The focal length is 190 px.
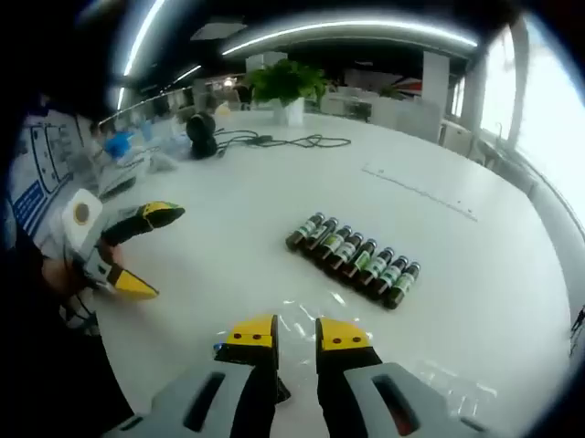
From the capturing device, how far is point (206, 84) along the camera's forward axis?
3778 millimetres

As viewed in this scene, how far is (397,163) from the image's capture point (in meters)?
0.458

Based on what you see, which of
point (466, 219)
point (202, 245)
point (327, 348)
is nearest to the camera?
point (327, 348)

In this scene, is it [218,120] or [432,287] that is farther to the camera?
[218,120]

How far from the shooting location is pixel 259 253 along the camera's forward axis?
0.235m

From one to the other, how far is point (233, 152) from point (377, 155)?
1.350ft

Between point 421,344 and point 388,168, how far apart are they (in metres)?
0.400

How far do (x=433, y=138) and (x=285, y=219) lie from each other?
3.995ft

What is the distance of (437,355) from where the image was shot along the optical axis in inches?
5.00

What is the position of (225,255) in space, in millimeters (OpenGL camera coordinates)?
(-99, -39, -231)

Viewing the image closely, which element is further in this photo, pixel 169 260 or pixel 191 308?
pixel 169 260

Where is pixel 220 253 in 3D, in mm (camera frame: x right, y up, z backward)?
(-107, -38, -233)

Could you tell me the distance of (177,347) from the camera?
135 mm

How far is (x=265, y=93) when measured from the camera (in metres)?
0.633

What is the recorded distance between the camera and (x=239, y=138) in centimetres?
61.3

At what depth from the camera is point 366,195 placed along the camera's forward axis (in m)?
0.335

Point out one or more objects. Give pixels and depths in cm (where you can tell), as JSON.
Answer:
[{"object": "potted plant", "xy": [286, 85], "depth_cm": 61.0}, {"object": "faint clear box", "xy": [311, 310]}, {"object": "white table", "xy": [228, 202], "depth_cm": 31.9}]

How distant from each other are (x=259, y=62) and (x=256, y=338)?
510.6cm
